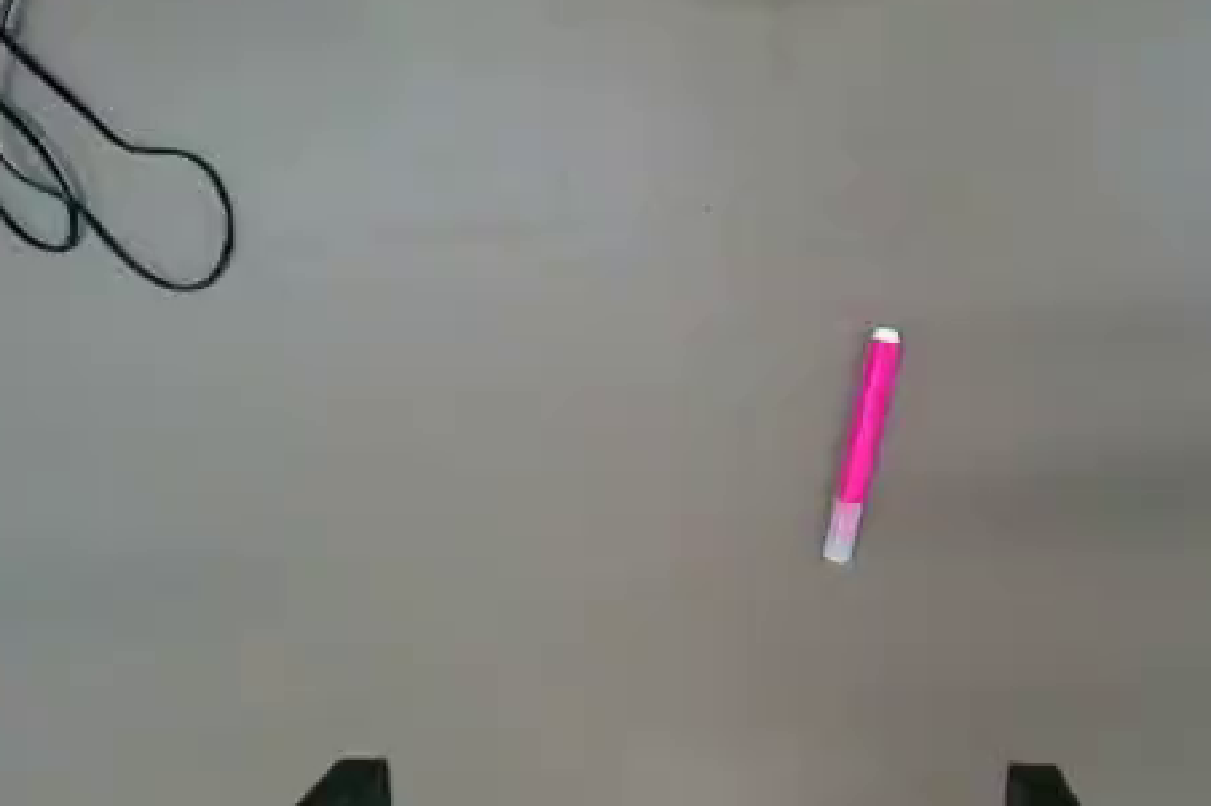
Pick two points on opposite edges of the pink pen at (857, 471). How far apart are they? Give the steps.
Real span ≈ 13.2 cm
Opposite edges: (837, 563), (888, 331)
Apparent span = √((888 − 837)² + (563 − 331)²) = 238 px
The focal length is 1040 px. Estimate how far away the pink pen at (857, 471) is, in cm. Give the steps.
Depth = focal length × real span ÷ apparent span = 1040 × 13.2 ÷ 238 = 57.7 cm
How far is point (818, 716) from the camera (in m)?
0.608
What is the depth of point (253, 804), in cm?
63.4
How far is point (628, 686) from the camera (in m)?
0.609
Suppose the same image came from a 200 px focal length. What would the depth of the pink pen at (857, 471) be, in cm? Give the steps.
Depth = focal length × real span ÷ apparent span = 200 × 13.2 ÷ 238 = 11.1 cm
